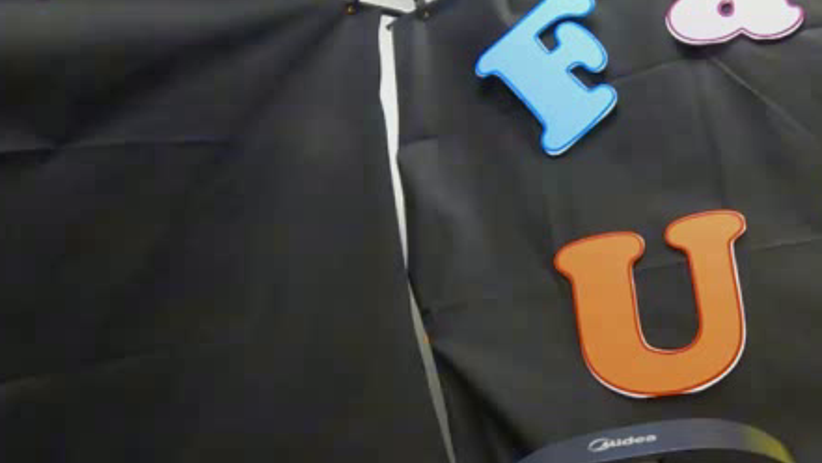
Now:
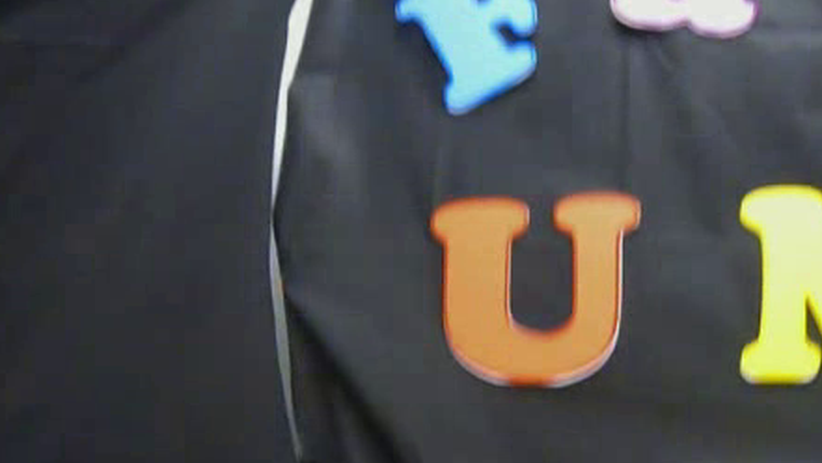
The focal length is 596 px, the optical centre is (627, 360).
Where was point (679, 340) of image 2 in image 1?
[804, 333]
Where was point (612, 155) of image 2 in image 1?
[707, 172]
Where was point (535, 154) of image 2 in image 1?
[636, 182]
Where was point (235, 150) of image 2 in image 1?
[360, 219]
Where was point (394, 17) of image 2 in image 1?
[475, 76]
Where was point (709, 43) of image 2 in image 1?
[767, 48]
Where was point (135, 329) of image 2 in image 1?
[291, 389]
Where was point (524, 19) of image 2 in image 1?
[595, 58]
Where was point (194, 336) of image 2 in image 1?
[350, 391]
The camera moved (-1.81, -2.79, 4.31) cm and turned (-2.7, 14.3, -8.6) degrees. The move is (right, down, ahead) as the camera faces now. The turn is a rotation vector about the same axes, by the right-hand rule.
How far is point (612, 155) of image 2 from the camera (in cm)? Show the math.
Same point in image 1: (707, 172)
Lens distortion: too large to triangulate
Estimated depth ≈ 79.2 cm
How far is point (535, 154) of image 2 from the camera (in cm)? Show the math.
Same point in image 1: (636, 182)
Lens distortion: too large to triangulate
Estimated depth ≈ 80.5 cm
